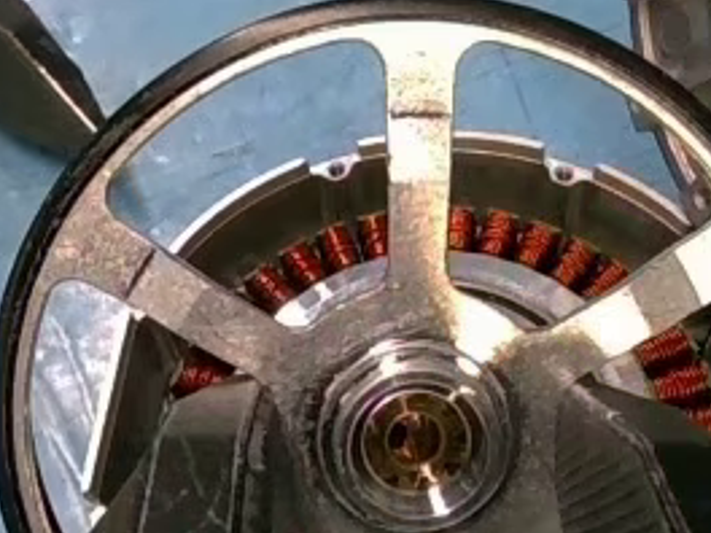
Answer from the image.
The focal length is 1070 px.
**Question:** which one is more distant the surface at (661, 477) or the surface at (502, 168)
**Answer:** the surface at (502, 168)

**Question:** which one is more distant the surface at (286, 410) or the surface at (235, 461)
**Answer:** the surface at (286, 410)

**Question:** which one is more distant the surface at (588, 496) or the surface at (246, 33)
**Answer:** the surface at (246, 33)

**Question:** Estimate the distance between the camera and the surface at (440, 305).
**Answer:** 10.3 centimetres

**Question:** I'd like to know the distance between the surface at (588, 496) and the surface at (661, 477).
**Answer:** 1.1 centimetres

